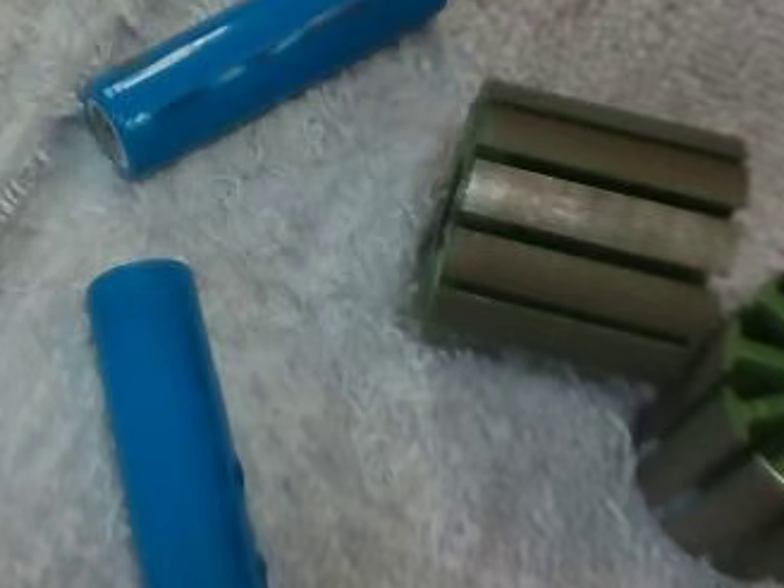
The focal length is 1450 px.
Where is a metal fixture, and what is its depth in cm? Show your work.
Location: (582, 233)
Edges: (556, 353), (610, 108)
Size in the image = √((610 - 556)² + (353 - 108)²) = 251 px
Actual size ≈ 3.8 cm
Depth = focal length × actual size / size in the image = 1450 × 3.8 / 251 = 22.0 cm
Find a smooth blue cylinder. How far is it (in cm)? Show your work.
Location: (182, 476)
Edges: (123, 478), (235, 455)
Size in the image = √((235 - 123)² + (478 - 455)²) = 114 px
Actual size ≈ 1.8 cm
Depth = focal length × actual size / size in the image = 1450 × 1.8 / 114 = 22.9 cm
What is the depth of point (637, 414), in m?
0.240
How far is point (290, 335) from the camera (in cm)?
24.5
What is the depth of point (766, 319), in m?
0.208
